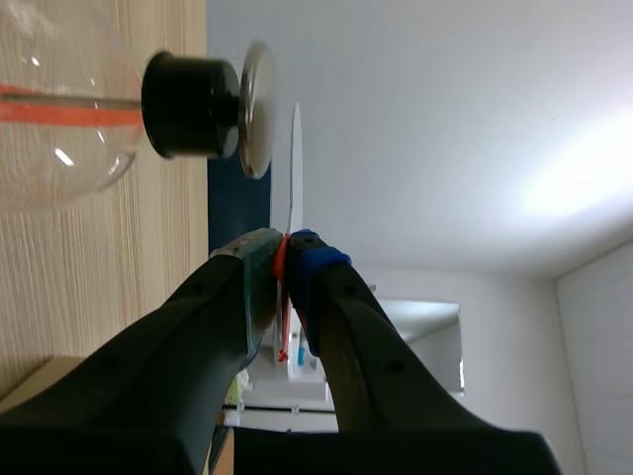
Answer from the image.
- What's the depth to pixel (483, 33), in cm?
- roughly 101.1 centimeters
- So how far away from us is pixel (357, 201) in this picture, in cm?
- roughly 187.9 centimeters
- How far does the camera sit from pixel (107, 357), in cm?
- roughly 6.4 centimeters
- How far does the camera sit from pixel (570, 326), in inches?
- roughly 93.6 inches
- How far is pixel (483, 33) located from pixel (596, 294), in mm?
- roughly 1843 millimeters
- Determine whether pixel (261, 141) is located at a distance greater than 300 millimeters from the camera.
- no
